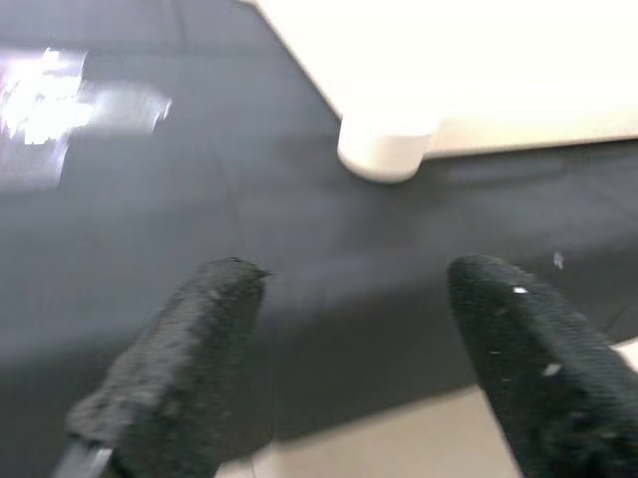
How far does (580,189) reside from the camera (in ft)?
0.909

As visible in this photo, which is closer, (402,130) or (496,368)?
(496,368)

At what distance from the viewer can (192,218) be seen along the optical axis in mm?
193

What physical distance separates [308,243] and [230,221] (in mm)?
39

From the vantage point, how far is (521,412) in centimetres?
6.9

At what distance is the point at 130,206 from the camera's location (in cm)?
19.2

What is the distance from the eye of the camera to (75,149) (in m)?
0.213

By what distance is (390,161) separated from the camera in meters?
0.230

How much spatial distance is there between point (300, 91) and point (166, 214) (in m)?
0.160

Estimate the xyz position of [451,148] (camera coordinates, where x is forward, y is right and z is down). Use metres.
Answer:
(0.264, 0.083, -0.059)

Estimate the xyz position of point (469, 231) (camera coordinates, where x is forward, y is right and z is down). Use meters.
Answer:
(0.224, 0.081, -0.004)

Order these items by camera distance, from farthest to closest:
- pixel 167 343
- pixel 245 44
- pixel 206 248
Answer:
1. pixel 245 44
2. pixel 206 248
3. pixel 167 343

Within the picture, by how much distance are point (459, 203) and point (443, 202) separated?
1.0cm

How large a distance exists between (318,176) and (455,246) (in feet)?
0.279

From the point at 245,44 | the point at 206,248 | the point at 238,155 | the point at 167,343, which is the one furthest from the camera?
the point at 245,44

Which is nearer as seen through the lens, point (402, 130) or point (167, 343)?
point (167, 343)

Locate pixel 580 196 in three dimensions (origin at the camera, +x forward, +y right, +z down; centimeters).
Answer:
(27.1, 17.3, -2.9)

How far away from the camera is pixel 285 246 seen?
19.3cm

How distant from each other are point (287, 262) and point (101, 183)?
0.335 feet

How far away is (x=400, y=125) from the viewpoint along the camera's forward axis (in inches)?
8.90

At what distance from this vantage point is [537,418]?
65 mm

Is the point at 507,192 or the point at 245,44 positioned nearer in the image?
the point at 507,192
